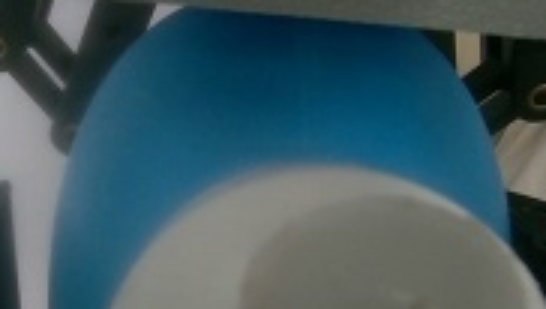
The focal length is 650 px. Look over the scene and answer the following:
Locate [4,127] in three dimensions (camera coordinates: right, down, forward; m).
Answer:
(-0.132, -0.014, 0.307)

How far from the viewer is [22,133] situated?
0.308 metres

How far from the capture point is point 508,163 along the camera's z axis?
45.3 cm

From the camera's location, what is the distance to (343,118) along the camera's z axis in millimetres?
54

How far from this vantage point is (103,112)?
0.064 metres

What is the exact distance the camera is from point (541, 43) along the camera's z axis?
0.313ft

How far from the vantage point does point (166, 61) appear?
68 millimetres

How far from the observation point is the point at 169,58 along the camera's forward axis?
6.8cm

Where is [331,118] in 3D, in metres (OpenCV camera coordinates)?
(0.004, -0.003, 0.054)

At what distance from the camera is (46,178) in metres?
0.310

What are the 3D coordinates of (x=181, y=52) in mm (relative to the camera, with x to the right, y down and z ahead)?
(-10, -11, 67)

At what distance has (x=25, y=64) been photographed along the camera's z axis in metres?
0.093

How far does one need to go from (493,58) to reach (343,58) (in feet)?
0.177
